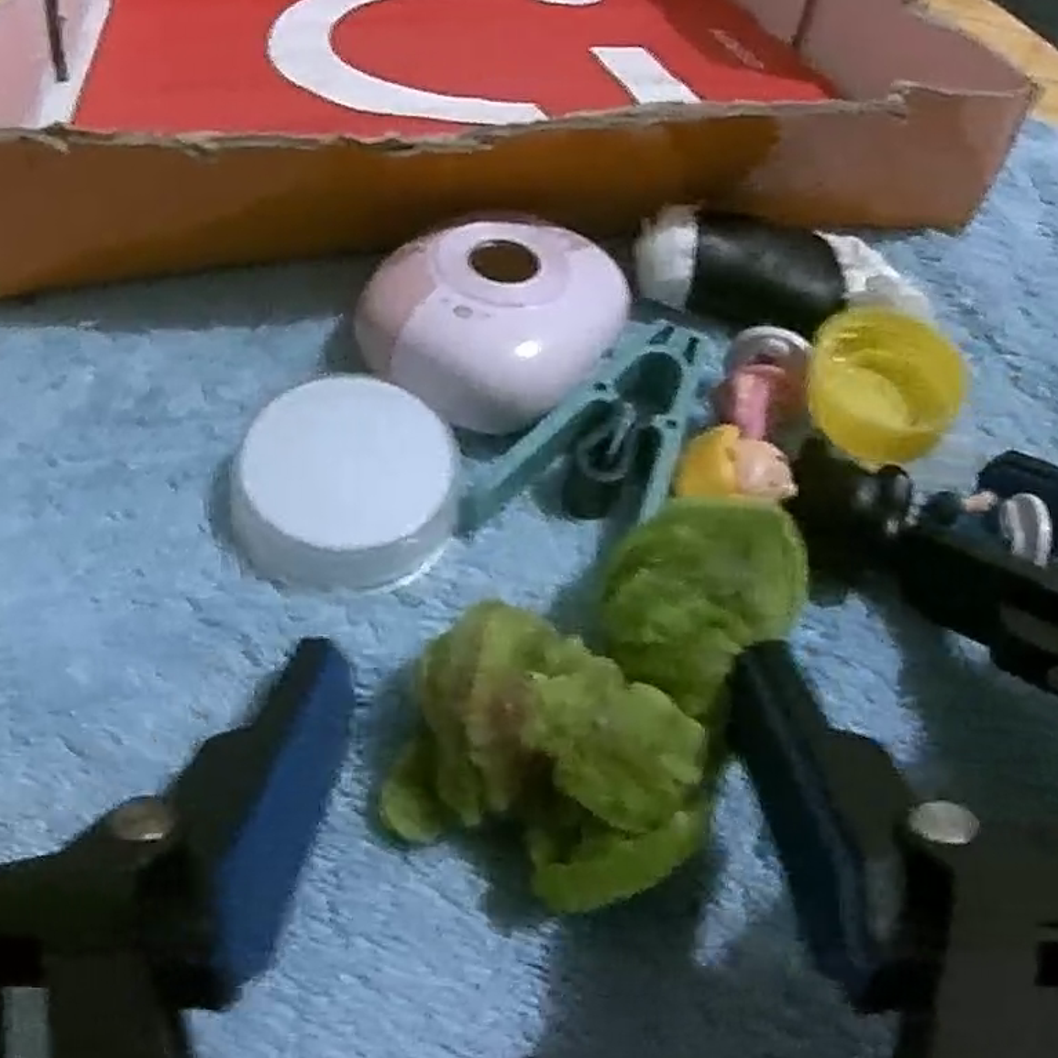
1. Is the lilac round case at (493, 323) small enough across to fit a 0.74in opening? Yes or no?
No
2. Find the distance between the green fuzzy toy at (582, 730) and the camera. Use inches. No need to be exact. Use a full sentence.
The distance from the camera to the green fuzzy toy at (582, 730) is 4in.
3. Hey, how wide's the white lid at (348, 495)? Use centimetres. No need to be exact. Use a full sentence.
A grasp on the white lid at (348, 495) requires a jaw opening of about 4cm.
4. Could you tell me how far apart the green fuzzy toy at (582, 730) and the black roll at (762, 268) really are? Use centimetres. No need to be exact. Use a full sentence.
Between the green fuzzy toy at (582, 730) and the black roll at (762, 268), the distance is 11cm.
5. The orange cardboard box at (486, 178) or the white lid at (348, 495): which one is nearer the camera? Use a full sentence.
Measured from the camera, the closer of the orange cardboard box at (486, 178) and the white lid at (348, 495) is the white lid.
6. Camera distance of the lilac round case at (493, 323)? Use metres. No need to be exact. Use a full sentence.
In camera coordinates, the lilac round case at (493, 323) has a depth of 0.15m.
